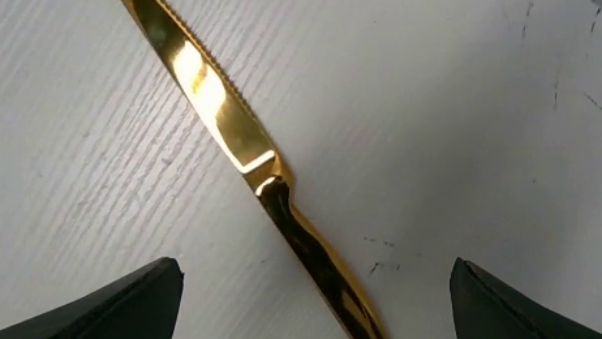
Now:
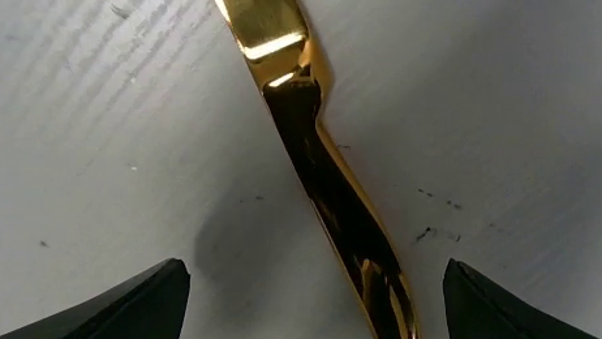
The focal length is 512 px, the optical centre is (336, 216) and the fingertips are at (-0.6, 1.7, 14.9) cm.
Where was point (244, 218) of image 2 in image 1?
[255, 277]
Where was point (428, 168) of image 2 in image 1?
[366, 223]
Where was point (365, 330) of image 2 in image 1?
out of view
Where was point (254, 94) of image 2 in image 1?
[250, 195]
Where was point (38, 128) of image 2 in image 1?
[119, 239]
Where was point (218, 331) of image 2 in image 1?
out of view
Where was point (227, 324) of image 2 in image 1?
out of view
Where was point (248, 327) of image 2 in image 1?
out of view
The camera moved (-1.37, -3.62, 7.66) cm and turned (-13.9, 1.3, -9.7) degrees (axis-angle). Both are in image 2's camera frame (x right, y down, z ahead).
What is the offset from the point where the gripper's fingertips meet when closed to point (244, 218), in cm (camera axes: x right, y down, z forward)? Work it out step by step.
Same point in image 1: (255, 277)
Lens distortion: small
Corrected for the turn = (255, 277) rotated by (13.9, -1.3, 9.7) degrees = (244, 137)
Disparity in y = 137 - 218 = -81 px
Pixels from centre = 137 - 216 = -79 px
Depth = (focal length * move down - pixels from centre * move ahead) / disparity = (512 * (-3.62) - (-79) * 7.66) / (-81) = (-1853.44 - (-605.14)) / (-81) = -1248.3 / (-81) = 15.4 cm
Right of the camera = (x - centre x) * depth / focal length = (244 - 336) * 15.4 / 512 = -2.8 cm
Down from the camera = (y - centre y) * depth / focal length = (218 - 216) * 15.4 / 512 = 0.1 cm
From the fingertips = (right, down, depth) - fingertips = (-2.8, 0.1, 15.4) - (-0.6, 1.7, 14.9) = (-2.2, -1.6, 0.5) cm
Is that point where the fingertips would close? maybe
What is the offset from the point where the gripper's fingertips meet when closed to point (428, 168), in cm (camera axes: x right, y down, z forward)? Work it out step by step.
Same point in image 1: (366, 223)
Lens distortion: small
Corrected for the turn = (366, 223) rotated by (13.9, -1.3, 9.7) degrees = (364, 102)
Disparity in y = 102 - 168 = -66 px
Pixels from centre = 102 - 216 = -114 px
Depth = (focal length * move down - pixels from centre * move ahead) / disparity = (512 * (-3.62) - (-114) * 7.66) / (-66) = (-1853.44 - (-873.24)) / (-66) = -980.2 / (-66) = 14.9 cm
Right of the camera = (x - centre x) * depth / focal length = (428 - 336) * 14.9 / 512 = 2.7 cm
Down from the camera = (y - centre y) * depth / focal length = (168 - 216) * 14.9 / 512 = -1.4 cm
From the fingertips = (right, down, depth) - fingertips = (2.7, -1.4, 14.9) - (-0.6, 1.7, 14.9) = (3.3, -3.1, 0.0) cm
Is that point where the fingertips would close? no
